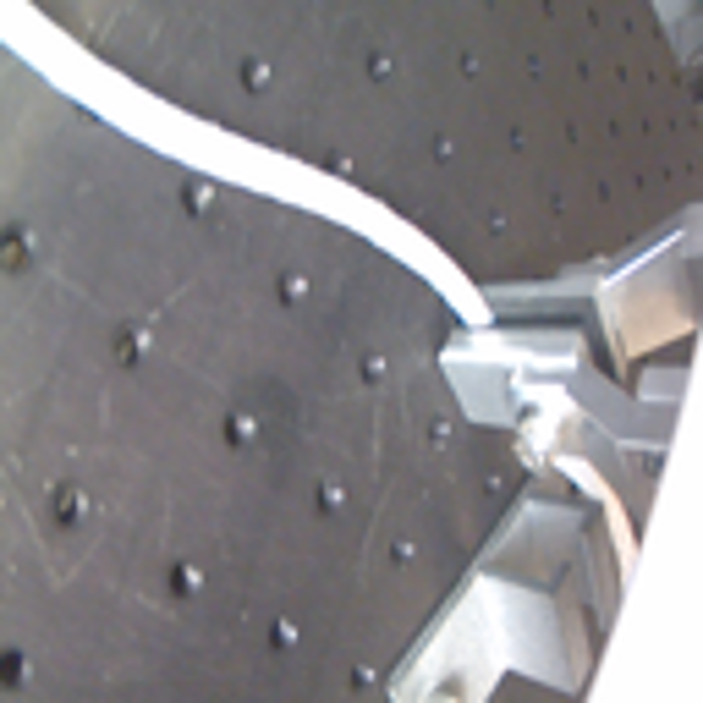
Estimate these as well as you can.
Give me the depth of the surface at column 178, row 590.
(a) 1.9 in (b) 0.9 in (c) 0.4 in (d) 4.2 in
(d) 4.2 in
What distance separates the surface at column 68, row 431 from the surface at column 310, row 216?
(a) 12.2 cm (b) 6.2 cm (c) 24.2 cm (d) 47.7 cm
(b) 6.2 cm
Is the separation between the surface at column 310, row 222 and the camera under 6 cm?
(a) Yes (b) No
(b) No
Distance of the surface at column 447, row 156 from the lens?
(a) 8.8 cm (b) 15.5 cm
(b) 15.5 cm
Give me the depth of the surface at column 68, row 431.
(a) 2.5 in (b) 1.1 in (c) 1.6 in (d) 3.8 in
(d) 3.8 in
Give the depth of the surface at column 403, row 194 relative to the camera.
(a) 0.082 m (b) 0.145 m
(b) 0.145 m
